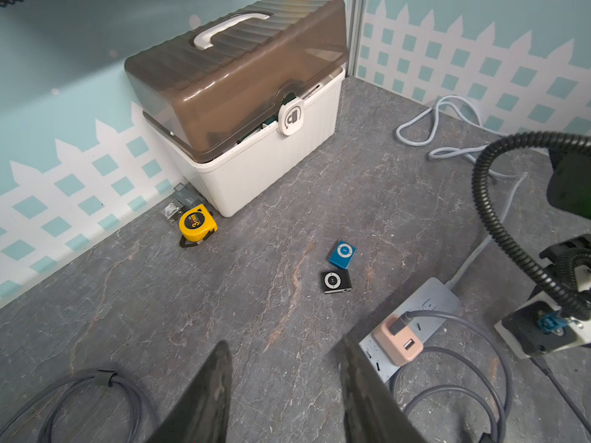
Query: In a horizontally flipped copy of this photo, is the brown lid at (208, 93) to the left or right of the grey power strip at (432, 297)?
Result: right
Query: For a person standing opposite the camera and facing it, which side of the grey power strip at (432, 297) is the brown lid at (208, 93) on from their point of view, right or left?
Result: right
